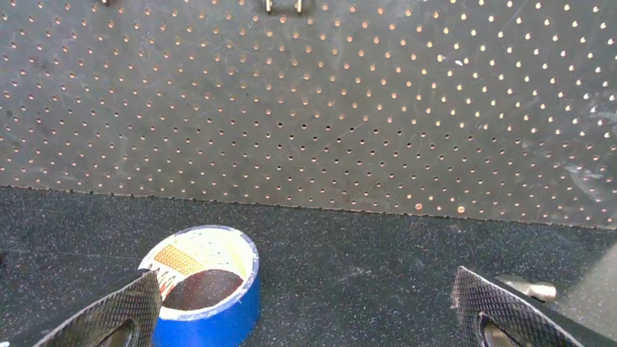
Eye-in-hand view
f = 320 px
Q: Under 3.5 inches from my fingertips to the tape roll at x=201, y=280? Yes or no?
A: No.
